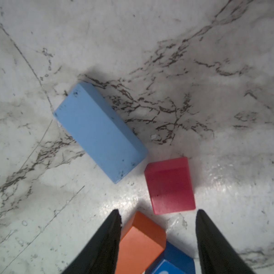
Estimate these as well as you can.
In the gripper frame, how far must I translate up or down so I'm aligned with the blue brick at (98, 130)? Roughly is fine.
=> In the end effector frame, the vertical misalignment between the approach axis and the blue brick at (98, 130) is 0.04 metres up.
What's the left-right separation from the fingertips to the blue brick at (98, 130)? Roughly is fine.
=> The off-center distance of the blue brick at (98, 130) from the gripper centerline is 0.04 metres to the left.
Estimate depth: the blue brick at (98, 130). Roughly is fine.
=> Relative to the camera, the blue brick at (98, 130) sits at a depth of 0.10 metres.
